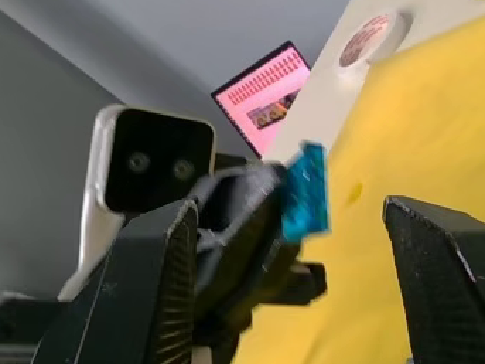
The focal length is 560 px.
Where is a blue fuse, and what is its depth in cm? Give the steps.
Pixel: (304, 191)
Endpoints: (305, 142), (305, 238)
Span in pixels = 238 - 142 = 96 px
True span ~ 2.1 cm
Depth = focal length * true span / span in pixels = 560 * 2.1 / 96 = 12.2 cm
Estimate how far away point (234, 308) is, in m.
0.147
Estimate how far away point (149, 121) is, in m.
0.218
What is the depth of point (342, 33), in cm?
76.5
